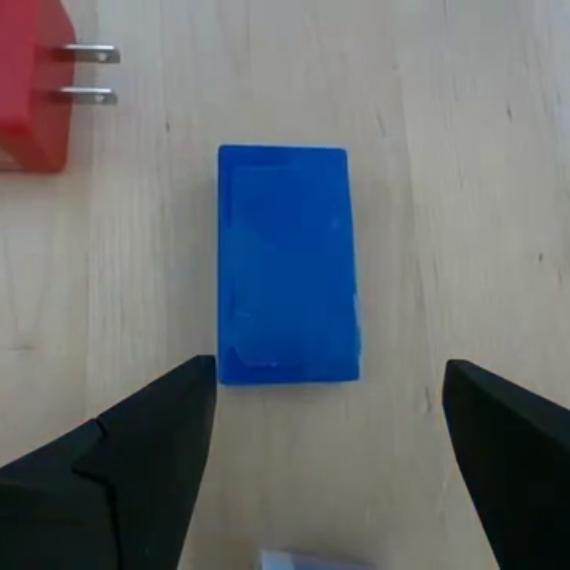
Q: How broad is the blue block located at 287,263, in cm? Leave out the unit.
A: 3.4
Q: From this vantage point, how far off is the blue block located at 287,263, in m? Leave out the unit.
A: 0.128
